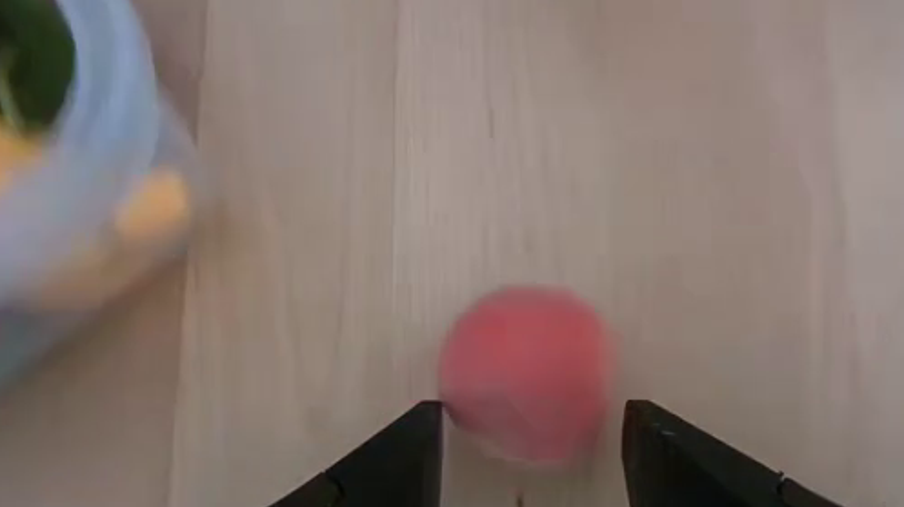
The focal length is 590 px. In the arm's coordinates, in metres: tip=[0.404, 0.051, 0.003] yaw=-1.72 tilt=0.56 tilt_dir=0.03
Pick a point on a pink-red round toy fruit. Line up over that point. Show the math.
Pink-red round toy fruit: pixel (524, 364)
Spot straight below the gripper: (538, 428)
Offset right in the image ≈ -0.003 m
Offset up in the image ≈ 0.012 m
Image right, in the arm's axes = (cos(yaw), sin(yaw)) = (cos(-1.72), sin(-1.72)) = (-0.149, -0.989)
Image up, in the arm's axes = (-sin(yaw), cos(yaw)) = (0.989, -0.149)
Move = offset right × image right + offset up × image up = -0.003 × (-0.149, -0.989) + 0.012 × (0.989, -0.149) = (0.012, 0.001) m
New position = tip + move = (0.404, 0.051) + (0.012, 0.001) = (0.416, 0.052) m
Distance to move = √(0.012² + 0.001²) = 0.012 m
Lined up already (within 0.02 m)? 0.012 < 0.02, so yes
